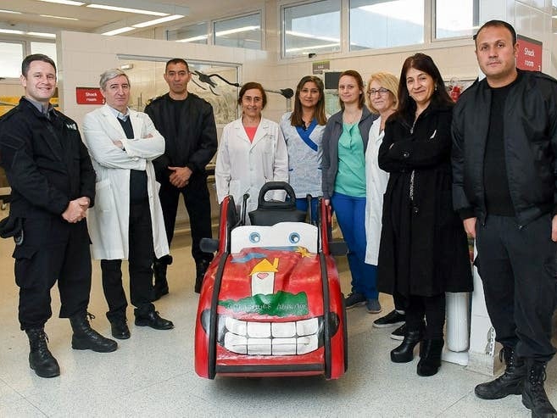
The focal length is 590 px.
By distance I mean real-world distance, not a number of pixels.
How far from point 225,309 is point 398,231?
37.3 inches

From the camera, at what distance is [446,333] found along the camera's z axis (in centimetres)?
308

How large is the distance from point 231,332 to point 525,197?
51.9 inches

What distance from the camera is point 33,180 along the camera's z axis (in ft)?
9.31

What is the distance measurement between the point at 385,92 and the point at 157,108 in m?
1.84

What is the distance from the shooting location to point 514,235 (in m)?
2.41

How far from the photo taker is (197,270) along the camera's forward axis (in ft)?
14.9

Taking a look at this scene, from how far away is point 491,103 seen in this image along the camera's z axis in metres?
2.45

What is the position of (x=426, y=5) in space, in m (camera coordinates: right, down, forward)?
(1.69, -2.32, 6.71)

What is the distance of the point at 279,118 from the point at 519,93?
5.65 meters

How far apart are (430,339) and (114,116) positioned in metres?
2.13

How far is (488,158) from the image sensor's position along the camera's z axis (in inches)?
96.1

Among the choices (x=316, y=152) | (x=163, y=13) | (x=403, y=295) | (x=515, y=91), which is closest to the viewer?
(x=515, y=91)

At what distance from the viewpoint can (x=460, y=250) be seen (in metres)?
2.79

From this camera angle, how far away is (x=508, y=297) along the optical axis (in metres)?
2.58

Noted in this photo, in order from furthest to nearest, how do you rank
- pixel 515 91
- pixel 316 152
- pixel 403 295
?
pixel 316 152 → pixel 403 295 → pixel 515 91

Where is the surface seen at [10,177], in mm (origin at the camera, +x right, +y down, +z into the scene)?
(-1300, -152, 2876)

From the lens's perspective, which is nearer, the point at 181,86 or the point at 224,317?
the point at 224,317

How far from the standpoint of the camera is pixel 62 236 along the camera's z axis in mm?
3037

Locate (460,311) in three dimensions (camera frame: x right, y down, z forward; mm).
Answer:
(925, 521, 2979)

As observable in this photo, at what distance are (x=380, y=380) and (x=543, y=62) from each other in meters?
1.84

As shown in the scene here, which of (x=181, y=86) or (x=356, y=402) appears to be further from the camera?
(x=181, y=86)
